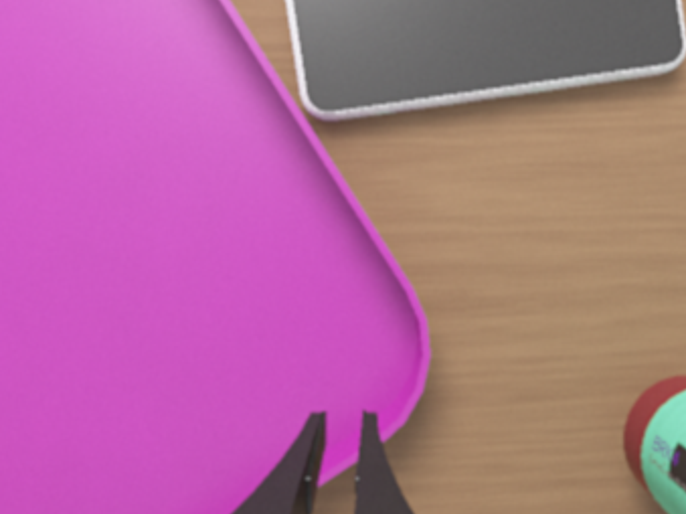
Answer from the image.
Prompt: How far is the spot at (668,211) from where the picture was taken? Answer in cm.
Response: Estimated at 20.7 cm.

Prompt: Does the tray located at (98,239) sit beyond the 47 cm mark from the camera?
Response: no

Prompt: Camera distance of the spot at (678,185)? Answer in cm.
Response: Close to 20.6 cm.

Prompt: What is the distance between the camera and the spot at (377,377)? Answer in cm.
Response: Looks like 21.4 cm.

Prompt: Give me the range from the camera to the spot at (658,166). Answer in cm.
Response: It's roughly 20.6 cm from the lens.

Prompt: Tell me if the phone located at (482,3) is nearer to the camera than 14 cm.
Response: no

